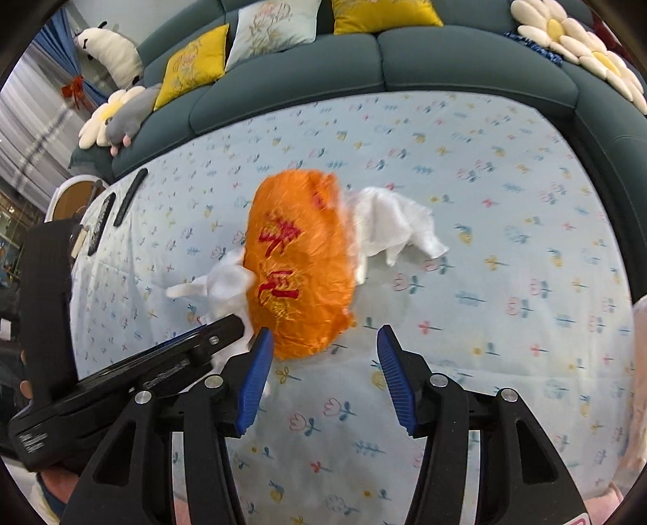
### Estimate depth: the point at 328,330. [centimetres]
17.0 centimetres.

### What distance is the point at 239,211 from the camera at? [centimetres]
27.8 centimetres.

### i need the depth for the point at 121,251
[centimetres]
34.4 centimetres.

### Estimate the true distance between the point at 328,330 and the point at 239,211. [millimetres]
186 millimetres.

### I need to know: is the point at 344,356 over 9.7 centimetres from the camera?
Yes.

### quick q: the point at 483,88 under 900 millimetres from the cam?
Yes.

